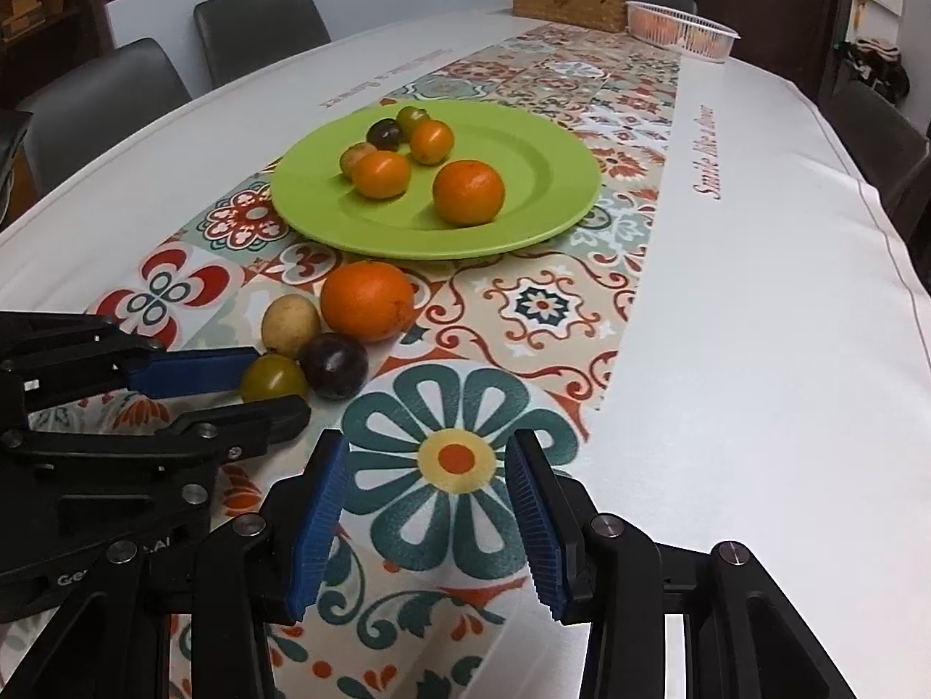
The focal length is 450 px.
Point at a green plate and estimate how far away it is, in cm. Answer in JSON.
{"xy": [548, 169], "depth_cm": 28.8}
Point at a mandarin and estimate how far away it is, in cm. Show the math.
Position in the image: (366, 300)
Opposite edges: (319, 305), (413, 297)
Apparent size = sqrt((413 - 319)^2 + (305 - 297)^2) = 94 px
Actual size ≈ 4.0 cm
Distance = focal length * actual size / apparent size = 450 * 4.0 / 94 = 19.1 cm
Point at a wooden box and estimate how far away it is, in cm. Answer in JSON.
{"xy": [564, 2], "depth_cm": 77.4}
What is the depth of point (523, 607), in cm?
12.4
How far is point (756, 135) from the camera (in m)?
0.395
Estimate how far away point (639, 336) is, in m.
0.200
